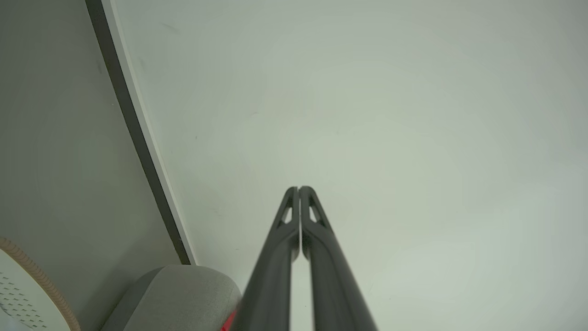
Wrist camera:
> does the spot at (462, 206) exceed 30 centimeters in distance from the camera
yes
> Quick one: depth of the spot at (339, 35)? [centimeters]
51.1 centimeters.
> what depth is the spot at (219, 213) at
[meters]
About 0.795 meters from the camera.
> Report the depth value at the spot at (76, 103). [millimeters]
Maybe 482 millimeters.
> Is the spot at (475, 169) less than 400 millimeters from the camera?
no
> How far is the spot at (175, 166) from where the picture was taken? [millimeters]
Roughly 701 millimeters from the viewpoint.
